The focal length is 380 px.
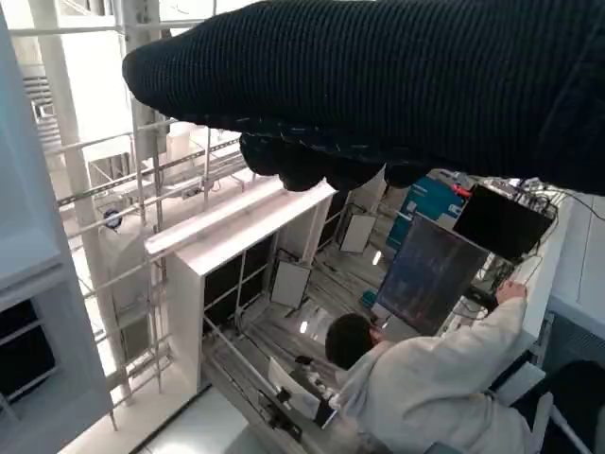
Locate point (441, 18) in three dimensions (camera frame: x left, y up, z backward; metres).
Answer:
(-0.022, 0.032, -0.058)

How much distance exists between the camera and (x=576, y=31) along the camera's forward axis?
0.050 metres

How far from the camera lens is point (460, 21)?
0.188ft

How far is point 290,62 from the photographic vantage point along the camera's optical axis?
0.225 feet

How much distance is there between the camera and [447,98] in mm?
60

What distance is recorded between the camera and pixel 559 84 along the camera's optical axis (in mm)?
52

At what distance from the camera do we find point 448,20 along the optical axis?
5.8cm

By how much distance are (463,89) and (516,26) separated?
10mm

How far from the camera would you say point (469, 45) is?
0.057 m

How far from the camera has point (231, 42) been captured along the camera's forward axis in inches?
2.92

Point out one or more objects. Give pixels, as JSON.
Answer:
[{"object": "seated person", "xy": [425, 379]}]

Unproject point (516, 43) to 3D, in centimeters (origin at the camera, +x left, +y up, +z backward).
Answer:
(-3.0, 2.6, -5.4)
